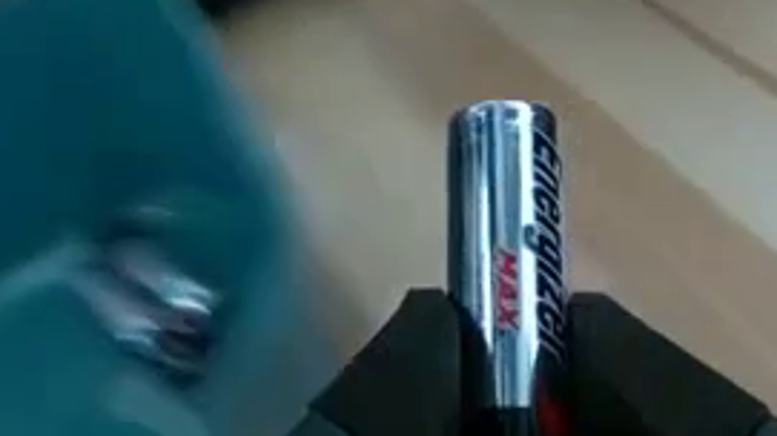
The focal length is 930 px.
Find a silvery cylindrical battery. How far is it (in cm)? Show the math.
Location: (506, 282)
Edge pixels: (463, 323), (567, 321)
Size in pixels = √((567 - 463)² + (323 - 321)²) = 104 px
Real size ≈ 1.1 cm
Distance = focal length × real size / size in pixels = 930 × 1.1 / 104 = 9.8 cm
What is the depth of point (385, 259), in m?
0.256
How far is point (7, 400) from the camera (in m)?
0.250
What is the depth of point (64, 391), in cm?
24.8
